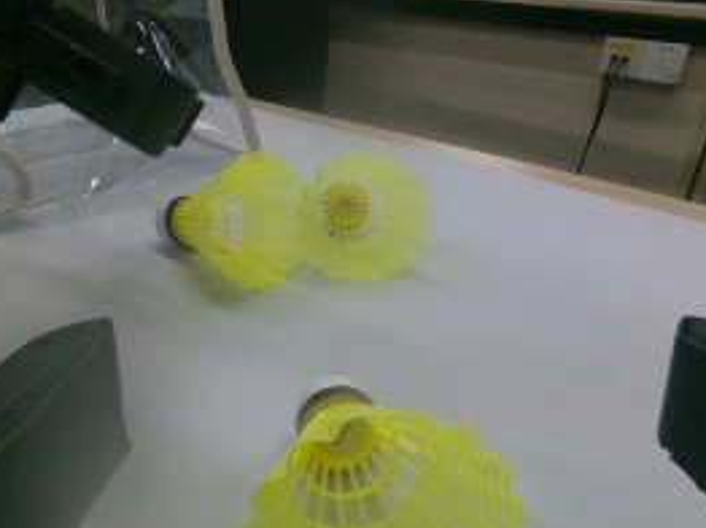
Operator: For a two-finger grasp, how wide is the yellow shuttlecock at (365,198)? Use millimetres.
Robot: 60 millimetres
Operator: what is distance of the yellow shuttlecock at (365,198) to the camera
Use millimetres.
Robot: 290 millimetres
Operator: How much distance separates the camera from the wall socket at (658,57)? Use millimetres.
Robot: 1222 millimetres
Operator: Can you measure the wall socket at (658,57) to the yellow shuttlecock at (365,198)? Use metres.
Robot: 1.231 metres
